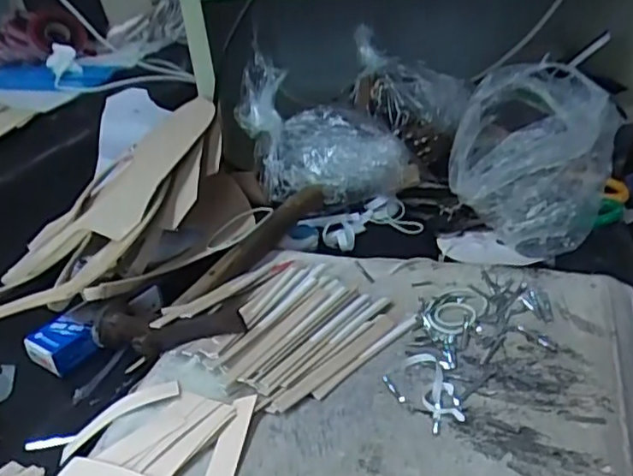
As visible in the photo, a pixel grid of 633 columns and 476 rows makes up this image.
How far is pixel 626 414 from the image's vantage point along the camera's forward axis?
358mm

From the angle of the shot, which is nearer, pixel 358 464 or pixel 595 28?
pixel 358 464

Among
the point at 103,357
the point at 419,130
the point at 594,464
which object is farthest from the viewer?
the point at 419,130

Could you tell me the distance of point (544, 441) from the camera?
34.6 cm

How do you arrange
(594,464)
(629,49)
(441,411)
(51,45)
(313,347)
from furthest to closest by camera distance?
1. (51,45)
2. (629,49)
3. (313,347)
4. (441,411)
5. (594,464)

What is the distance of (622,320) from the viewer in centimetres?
42.8

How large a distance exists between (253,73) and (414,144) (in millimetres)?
191

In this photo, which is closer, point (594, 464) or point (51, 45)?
point (594, 464)

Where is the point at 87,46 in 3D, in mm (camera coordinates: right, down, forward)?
(-430, -360, 1176)

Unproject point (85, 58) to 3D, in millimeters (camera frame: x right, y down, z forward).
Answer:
(-416, -322, 1124)

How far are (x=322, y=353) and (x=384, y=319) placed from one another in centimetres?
5.6

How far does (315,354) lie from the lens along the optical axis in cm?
41.8

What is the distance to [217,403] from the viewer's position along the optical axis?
0.393 metres

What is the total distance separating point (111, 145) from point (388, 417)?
52.2cm

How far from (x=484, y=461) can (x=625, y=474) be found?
0.231 feet

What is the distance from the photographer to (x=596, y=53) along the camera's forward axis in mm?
785

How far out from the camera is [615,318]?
427mm

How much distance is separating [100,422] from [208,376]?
74 millimetres

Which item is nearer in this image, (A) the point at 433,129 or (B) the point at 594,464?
(B) the point at 594,464

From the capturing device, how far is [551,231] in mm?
552

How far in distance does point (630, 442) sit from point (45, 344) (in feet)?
1.331

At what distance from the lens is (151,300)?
533 millimetres

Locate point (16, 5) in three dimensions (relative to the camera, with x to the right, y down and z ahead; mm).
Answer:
(-601, -466, 1254)
